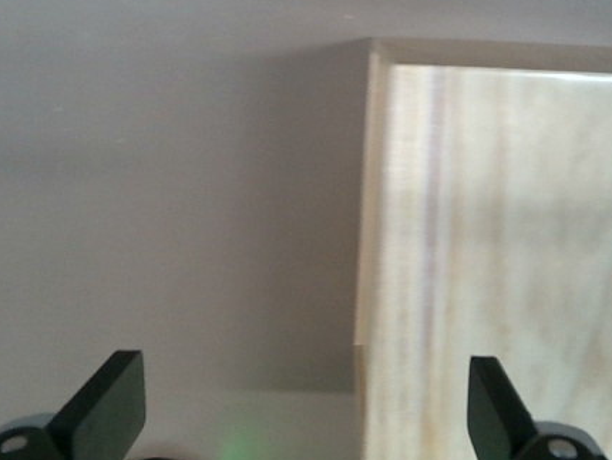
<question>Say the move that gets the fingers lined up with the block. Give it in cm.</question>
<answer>Slide 15.8 cm to the right and 2.9 cm up.</answer>
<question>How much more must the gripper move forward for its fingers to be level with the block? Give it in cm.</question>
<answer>About 19.2 cm along the axis.</answer>
